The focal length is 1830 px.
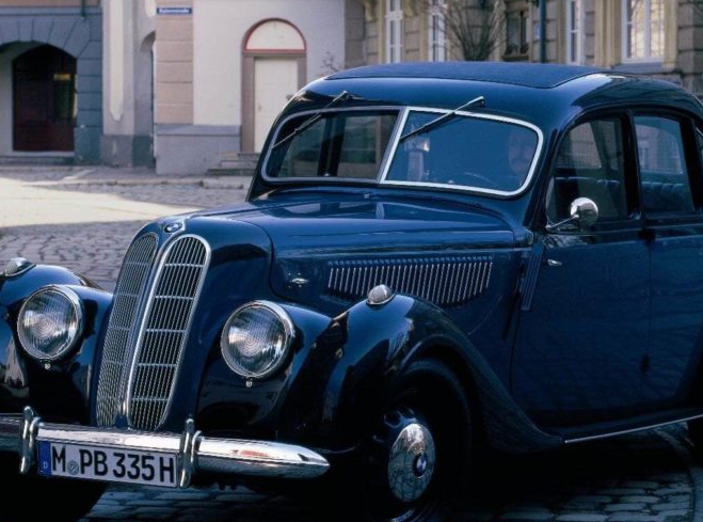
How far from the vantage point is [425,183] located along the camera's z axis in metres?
7.40

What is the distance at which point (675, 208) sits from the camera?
26.8ft

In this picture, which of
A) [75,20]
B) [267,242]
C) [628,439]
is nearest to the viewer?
[267,242]

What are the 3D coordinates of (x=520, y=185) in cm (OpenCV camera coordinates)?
(67, -30, 730)

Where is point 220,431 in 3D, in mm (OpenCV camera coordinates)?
(-433, 563, 6060)

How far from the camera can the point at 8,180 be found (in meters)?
40.5

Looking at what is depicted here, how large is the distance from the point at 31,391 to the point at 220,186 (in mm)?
31276

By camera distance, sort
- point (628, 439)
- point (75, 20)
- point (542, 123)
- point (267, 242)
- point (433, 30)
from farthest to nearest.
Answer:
point (75, 20) > point (433, 30) > point (628, 439) > point (542, 123) > point (267, 242)

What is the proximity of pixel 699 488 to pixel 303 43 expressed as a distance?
121 ft

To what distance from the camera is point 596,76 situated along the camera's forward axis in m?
7.93

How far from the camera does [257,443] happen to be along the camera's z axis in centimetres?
585

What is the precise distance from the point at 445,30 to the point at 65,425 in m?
32.2

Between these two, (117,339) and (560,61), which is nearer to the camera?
(117,339)

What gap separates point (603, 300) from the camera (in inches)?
296

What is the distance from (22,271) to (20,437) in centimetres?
94

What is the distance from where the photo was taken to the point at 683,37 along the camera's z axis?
29.8m

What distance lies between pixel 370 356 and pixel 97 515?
1750 millimetres

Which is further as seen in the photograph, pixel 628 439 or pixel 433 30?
pixel 433 30

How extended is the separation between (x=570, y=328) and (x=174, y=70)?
122 feet

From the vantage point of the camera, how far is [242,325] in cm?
607

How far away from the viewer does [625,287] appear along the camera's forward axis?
764 centimetres

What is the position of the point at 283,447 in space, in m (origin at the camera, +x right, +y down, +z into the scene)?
(-0.22, 0.59, 5.82)

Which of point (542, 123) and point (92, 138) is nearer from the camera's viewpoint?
point (542, 123)
